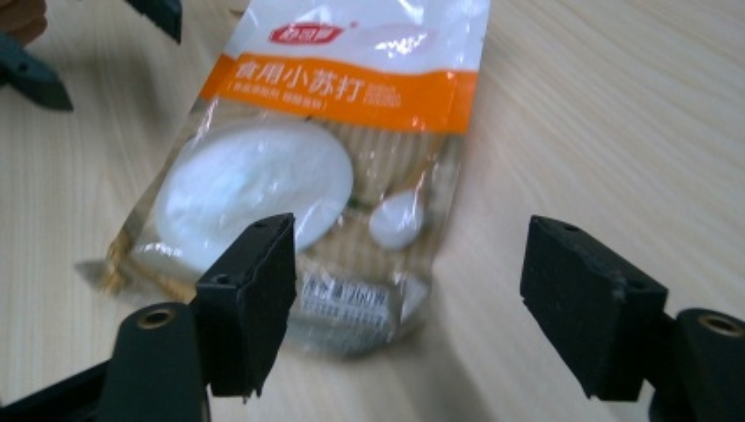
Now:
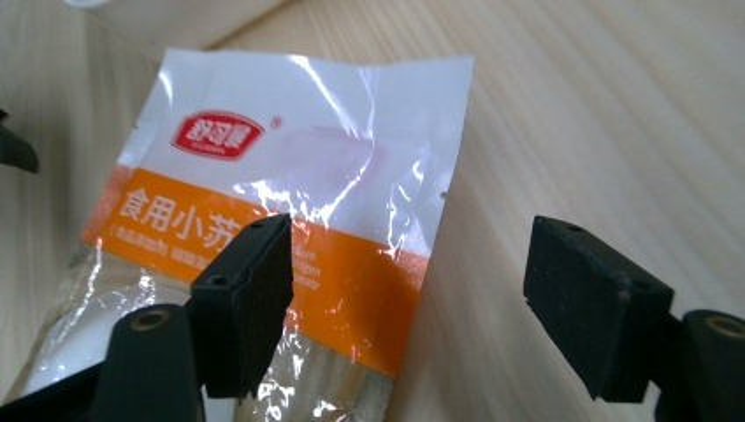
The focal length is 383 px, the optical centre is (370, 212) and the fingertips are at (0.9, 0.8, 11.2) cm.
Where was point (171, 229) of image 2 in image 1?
[281, 81]
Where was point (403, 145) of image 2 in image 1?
[450, 22]
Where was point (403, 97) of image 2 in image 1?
[446, 1]
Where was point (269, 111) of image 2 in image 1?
[347, 19]
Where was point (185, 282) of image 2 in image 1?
[297, 114]
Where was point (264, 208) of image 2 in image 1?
[355, 64]
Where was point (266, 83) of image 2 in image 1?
[341, 5]
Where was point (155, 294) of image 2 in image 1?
[269, 124]
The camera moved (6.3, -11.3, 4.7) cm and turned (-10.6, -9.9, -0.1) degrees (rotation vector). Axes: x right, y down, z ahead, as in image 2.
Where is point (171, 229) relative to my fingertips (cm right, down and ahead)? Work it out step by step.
Same point in image 1: (281, 81)
Lens distortion: small
Corrected for the turn = (281, 81) rotated by (10.6, 9.9, 0.1) degrees = (345, 0)
Disparity in y = 0 - 229 = -229 px
Pixels from centre = 0 - 212 = -212 px
Depth = (focal length × move down - pixels from centre × move ahead) / disparity = (383 × (-11.3) - (-212) × 4.7) / (-229) = (-4327.9 - (-996.4)) / (-229) = -3331.5 / (-229) = 14.5 cm
Right of the camera = (x - centre x) × depth / focal length = (171 - 370) × 14.5 / 383 = -7.5 cm
Down from the camera = (y - centre y) × depth / focal length = (229 - 212) × 14.5 / 383 = 0.6 cm
From the fingertips = (right, down, depth) - fingertips = (-7.5, 0.6, 14.5) - (0.9, 0.8, 11.2) = (-8.4, -0.2, 3.3) cm
Would the fingertips close on that exact spot? no
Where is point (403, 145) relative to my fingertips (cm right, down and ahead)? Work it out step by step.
Same point in image 1: (450, 22)
Lens distortion: small
Corrected for the turn = (450, 22) rotated by (10.6, 9.9, 0.1) degrees = (538, -91)
Disparity in y = -91 - 145 = -236 px
Pixels from centre = -91 - 212 = -303 px
Depth = (focal length × move down - pixels from centre × move ahead) / disparity = (383 × (-11.3) - (-303) × 4.7) / (-236) = (-4327.9 - (-1424.1)) / (-236) = -2903.8 / (-236) = 12.3 cm
Right of the camera = (x - centre x) × depth / focal length = (403 - 370) × 12.3 / 383 = 1.1 cm
Down from the camera = (y - centre y) × depth / focal length = (145 - 212) × 12.3 / 383 = -2.2 cm
From the fingertips = (right, down, depth) - fingertips = (1.1, -2.2, 12.3) - (0.9, 0.8, 11.2) = (0.2, -3.0, 1.1) cm
Would the fingertips close on that exact spot? no
